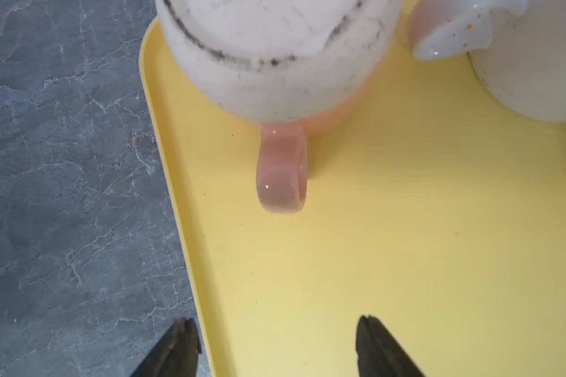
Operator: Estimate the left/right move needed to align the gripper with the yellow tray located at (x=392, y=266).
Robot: Right: 2.6 inches.
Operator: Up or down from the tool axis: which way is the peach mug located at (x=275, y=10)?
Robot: Up.
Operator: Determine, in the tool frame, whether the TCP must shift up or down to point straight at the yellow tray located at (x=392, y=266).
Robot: Down.
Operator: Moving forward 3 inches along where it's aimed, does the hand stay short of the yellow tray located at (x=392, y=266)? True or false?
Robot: False.
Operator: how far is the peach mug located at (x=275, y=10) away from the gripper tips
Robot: Around 3.6 inches.
